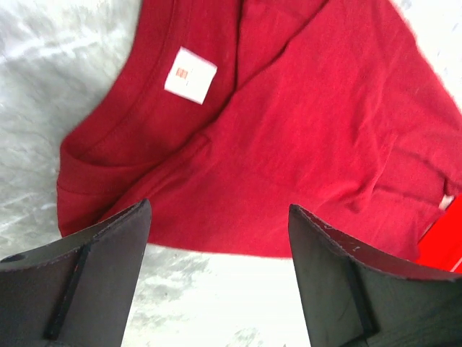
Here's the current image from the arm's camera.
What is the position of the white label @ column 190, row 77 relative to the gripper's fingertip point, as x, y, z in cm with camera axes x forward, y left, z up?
2.8, 1.9, 7.9
